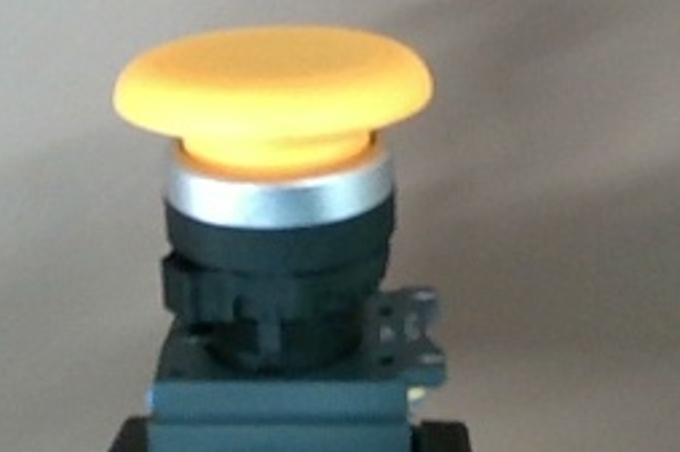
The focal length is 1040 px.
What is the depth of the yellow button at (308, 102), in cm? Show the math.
True span ≈ 3.8 cm
Edges: (116, 102), (427, 102)
Span in pixels = 427 − 116 = 311 px
Depth = focal length × true span ÷ span in pixels = 1040 × 3.8 ÷ 311 = 12.7 cm
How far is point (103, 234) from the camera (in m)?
0.22
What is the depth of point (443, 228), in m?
0.22
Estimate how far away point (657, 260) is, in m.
0.22
